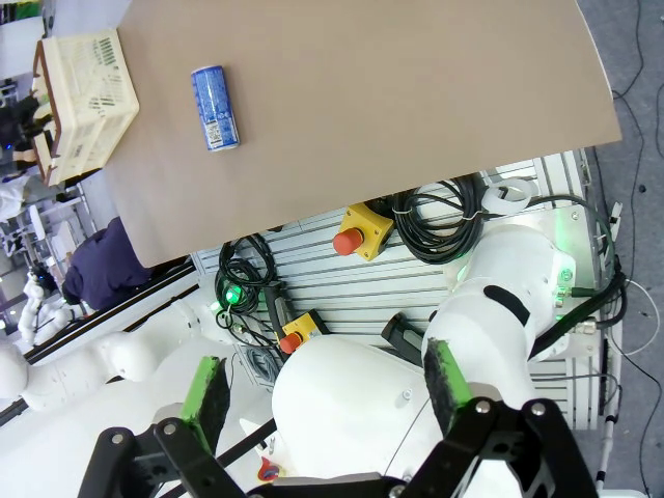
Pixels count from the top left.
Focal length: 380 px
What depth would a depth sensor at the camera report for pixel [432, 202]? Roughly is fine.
55cm

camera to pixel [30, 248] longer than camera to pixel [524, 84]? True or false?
true

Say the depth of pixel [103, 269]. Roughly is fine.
241cm

